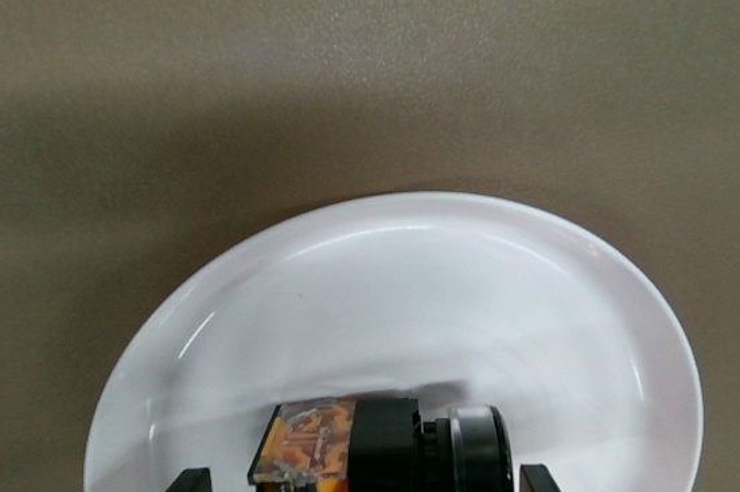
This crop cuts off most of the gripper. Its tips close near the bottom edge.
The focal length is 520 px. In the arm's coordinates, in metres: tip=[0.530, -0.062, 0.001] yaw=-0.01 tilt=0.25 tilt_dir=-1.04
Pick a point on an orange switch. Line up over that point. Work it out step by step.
Orange switch: pixel (369, 473)
Where the gripper would land: (363, 459)
Error right in the picture ≈ -0.001 m
Error up in the picture ≈ 0.023 m, ignoring height (the point only appears below the landing spot because of the viewpoint)
Picture right, in the arm's axes = (cos(yaw), sin(yaw)) = (cos(-0.01), sin(-0.01)) = (1.000, -0.010)
Picture up, in the arm's axes = (-sin(yaw), cos(yaw)) = (0.010, 1.000)
Move = error right * picture right + error up * picture up = -0.001 * (1.000, -0.010) + 0.023 * (0.010, 1.000) = (-0.001, 0.023) m
Target = tip + move = (0.530, -0.062) + (-0.001, 0.023) = (0.529, -0.039) m
Length of the move = sqrt((-0.001)^2 + 0.023^2) = 0.023 m
Lined up already (within 0.02 m)? 0.023 >= 0.02, so no
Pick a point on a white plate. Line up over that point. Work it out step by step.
White plate: pixel (411, 299)
Where the gripper would land: (363, 459)
Error right in the picture ≈ 0.014 m
Error up in the picture ≈ 0.057 m
Picture right, in the arm's axes = (cos(yaw), sin(yaw)) = (cos(-0.01), sin(-0.01)) = (1.000, -0.010)
Picture up, in the arm's axes = (-sin(yaw), cos(yaw)) = (0.010, 1.000)
Move = error right * picture right + error up * picture up = 0.014 * (1.000, -0.010) + 0.057 * (0.010, 1.000) = (0.015, 0.057) m
Target = tip + move = (0.530, -0.062) + (0.015, 0.057) = (0.545, -0.005) m
Length of the move = sqrt(0.015^2 + 0.057^2) = 0.059 m
Lined up already (within 0.02 m)? 0.059 >= 0.02, so no
